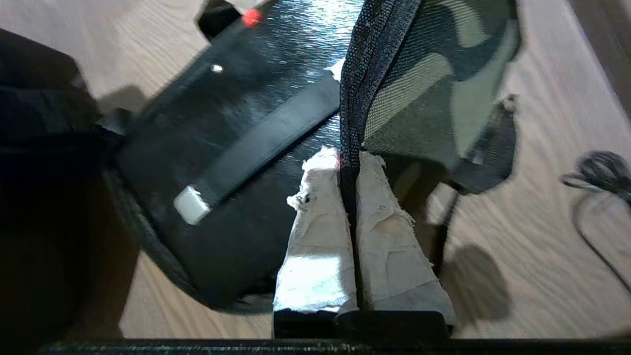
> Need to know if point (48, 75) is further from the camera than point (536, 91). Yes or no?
yes
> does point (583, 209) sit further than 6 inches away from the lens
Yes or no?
yes
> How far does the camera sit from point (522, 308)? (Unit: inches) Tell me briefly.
The depth is 14.2 inches.
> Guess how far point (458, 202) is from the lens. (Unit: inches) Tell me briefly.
It's about 14.6 inches away.
